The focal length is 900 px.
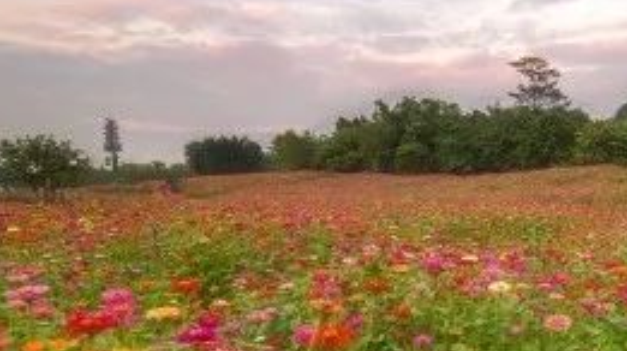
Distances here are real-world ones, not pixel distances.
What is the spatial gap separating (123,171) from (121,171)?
0.09 meters

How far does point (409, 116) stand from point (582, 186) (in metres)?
17.0

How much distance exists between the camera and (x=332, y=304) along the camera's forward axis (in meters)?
3.95

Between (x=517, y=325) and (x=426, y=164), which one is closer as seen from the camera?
(x=517, y=325)

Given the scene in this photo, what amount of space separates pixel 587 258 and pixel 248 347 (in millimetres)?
4313

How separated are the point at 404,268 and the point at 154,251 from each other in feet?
13.8

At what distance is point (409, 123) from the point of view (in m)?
43.1

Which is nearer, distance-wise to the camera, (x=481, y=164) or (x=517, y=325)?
(x=517, y=325)

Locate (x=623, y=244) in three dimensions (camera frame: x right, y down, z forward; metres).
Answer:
(3.21, 0.73, 9.00)

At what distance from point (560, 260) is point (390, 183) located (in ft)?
86.6

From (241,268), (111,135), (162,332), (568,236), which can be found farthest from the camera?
(111,135)

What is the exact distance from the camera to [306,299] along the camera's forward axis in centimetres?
485

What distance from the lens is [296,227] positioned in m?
10.6

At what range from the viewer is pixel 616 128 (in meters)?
37.6

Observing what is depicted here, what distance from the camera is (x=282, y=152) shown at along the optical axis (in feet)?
159

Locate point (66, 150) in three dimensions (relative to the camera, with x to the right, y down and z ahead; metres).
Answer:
(-6.32, -0.71, 25.04)

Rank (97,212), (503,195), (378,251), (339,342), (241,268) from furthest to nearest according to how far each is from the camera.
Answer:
(503,195)
(97,212)
(241,268)
(378,251)
(339,342)

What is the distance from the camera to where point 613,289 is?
194 inches

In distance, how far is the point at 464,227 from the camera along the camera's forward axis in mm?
12969

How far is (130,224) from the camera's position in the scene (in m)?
11.1

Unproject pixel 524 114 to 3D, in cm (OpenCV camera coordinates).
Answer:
(1000, -286, 4149)

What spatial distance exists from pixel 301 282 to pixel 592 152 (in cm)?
3482
